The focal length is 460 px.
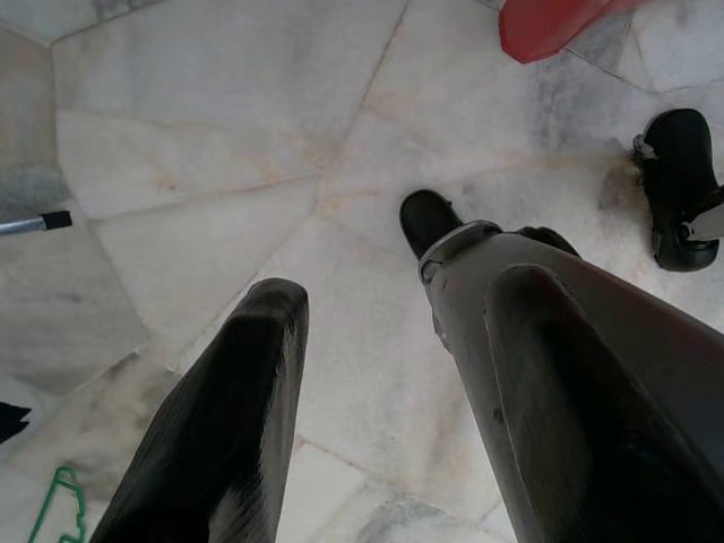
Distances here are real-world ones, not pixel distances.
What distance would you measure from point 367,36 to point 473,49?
13.2 centimetres

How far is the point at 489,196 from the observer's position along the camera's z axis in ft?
1.977

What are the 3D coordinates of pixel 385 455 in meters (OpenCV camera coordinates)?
(0.029, 0.272, 0.679)

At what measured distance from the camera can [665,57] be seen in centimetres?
55.3

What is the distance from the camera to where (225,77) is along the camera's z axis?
0.586 metres

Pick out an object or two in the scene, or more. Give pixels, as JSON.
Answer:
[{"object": "thin green hanger", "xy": [52, 509]}]

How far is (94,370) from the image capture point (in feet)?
2.270

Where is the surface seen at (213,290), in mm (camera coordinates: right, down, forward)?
(-213, 27, 646)

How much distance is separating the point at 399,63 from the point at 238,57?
20.4 cm

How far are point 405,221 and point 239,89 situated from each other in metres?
0.272

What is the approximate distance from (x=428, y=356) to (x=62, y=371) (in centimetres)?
55.2

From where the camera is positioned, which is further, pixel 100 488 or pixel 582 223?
pixel 100 488

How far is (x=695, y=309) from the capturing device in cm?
61.0

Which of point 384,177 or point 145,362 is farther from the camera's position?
point 145,362

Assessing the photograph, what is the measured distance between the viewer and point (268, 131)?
0.598 meters

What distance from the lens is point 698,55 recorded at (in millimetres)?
550

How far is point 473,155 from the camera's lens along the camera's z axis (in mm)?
593

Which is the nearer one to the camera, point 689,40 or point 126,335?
point 689,40
